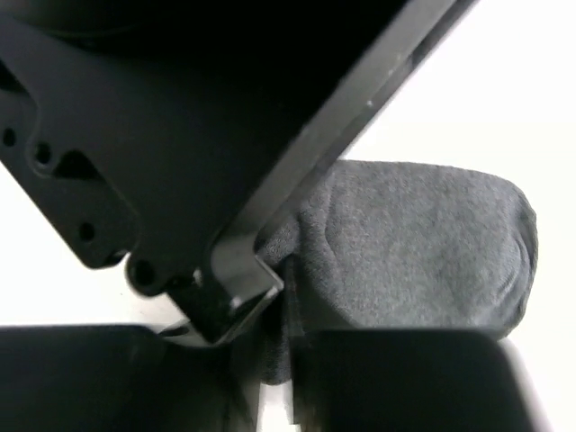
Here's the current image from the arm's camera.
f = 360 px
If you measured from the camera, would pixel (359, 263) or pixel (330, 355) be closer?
pixel (330, 355)

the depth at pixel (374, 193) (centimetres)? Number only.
15.0

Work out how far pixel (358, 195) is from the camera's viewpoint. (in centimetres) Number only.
14.9

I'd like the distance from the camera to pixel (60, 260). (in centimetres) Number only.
14.2

